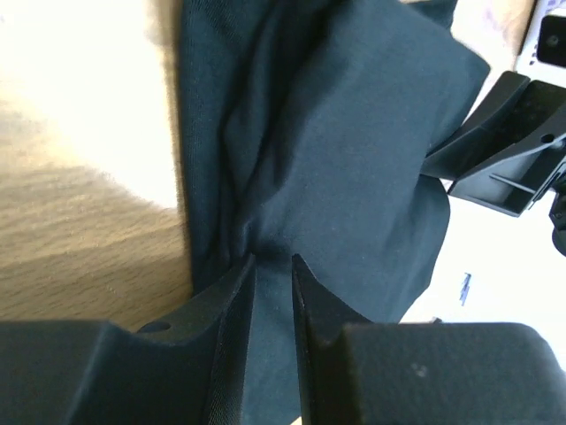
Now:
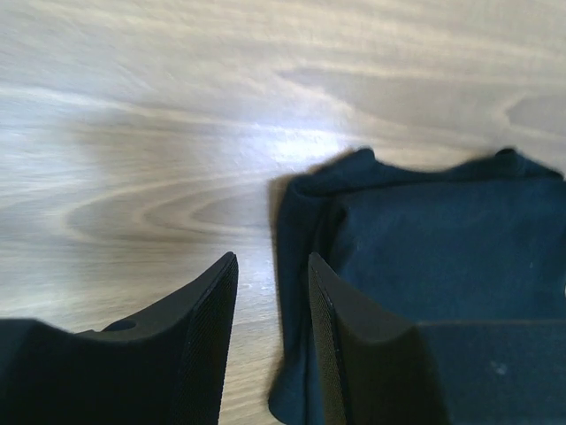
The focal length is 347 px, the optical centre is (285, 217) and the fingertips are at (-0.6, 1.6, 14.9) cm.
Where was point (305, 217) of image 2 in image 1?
[236, 11]
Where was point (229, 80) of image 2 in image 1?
out of view
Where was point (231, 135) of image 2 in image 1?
out of view
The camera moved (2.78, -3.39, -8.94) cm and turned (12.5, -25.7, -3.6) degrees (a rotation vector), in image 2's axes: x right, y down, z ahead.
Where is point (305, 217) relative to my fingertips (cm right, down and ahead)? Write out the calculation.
Match in image 1: (236, 11)
Lens distortion: small
With the camera's turn undone = (236, 11) rotated by (-12.5, 25.7, 3.6) degrees = (403, 99)
Parallax in y = 99 - 217 = -118 px
Pixels from centre = 99 - 217 = -118 px
Depth = (focal length · move down - pixels from centre · move ahead) / parallax = (347 · (-3.39) - (-118) · (-8.94)) / (-118) = (-1176.33 - 1054.92) / (-118) = -2231.25 / (-118) = 18.9 cm
Right of the camera = (x - centre x) · depth / focal length = (305 - 285) · 18.9 / 347 = 1.1 cm
Down from the camera = (y - centre y) · depth / focal length = (217 - 217) · 18.9 / 347 = 0.0 cm
From the fingertips = (right, down, depth) - fingertips = (1.1, 0.0, 18.9) - (-0.6, 1.6, 14.9) = (1.7, -1.6, 4.0) cm
Would closing now pinch that exact spot? no
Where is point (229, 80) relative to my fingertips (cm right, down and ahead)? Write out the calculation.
Match in image 1: out of view, so can't triangulate
Estimated depth ≈ 17.7 cm
Right of the camera = (x - centre x) · depth / focal length = (229 - 285) · 17.7 / 347 = -2.9 cm
Down from the camera = (y - centre y) · depth / focal length = (80 - 217) · 17.7 / 347 = -7.0 cm
From the fingertips = (right, down, depth) - fingertips = (-2.9, -7.0, 17.7) - (-0.6, 1.6, 14.9) = (-2.3, -8.6, 2.8) cm
Would closing now pinch that exact spot? no
